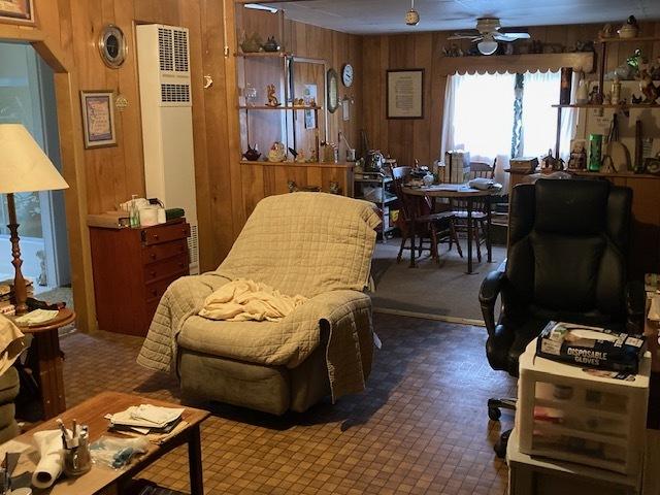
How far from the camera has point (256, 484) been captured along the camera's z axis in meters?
2.90

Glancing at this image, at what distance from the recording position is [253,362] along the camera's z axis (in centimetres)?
328

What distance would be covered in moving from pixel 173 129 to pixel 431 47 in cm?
410

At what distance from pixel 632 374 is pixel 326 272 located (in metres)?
1.74

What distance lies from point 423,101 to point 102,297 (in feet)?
16.0

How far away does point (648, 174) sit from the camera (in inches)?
154

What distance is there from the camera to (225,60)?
17.0ft

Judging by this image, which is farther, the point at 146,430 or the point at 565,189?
the point at 565,189

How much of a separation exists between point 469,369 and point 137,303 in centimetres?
215

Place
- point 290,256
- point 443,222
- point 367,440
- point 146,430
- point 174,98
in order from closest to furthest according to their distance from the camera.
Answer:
point 146,430 < point 367,440 < point 290,256 < point 174,98 < point 443,222

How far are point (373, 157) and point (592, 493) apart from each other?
17.8 feet

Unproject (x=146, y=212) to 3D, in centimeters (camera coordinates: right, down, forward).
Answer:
(-118, -22, 460)

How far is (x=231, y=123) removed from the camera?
525 centimetres

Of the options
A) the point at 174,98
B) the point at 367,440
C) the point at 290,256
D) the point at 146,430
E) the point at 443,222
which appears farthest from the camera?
the point at 443,222

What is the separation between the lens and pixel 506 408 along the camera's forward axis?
11.1 ft

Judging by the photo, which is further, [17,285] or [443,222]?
[443,222]

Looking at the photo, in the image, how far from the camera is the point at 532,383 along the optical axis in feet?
8.00

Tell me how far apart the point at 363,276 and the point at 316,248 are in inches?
12.7

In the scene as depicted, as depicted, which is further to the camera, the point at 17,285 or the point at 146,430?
the point at 17,285

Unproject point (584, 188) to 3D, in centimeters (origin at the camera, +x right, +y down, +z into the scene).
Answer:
(123, -29, 344)

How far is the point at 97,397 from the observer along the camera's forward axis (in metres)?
2.77

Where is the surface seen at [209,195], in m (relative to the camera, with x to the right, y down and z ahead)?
(-0.91, -0.40, 5.42)

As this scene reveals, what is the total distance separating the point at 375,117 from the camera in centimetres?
865
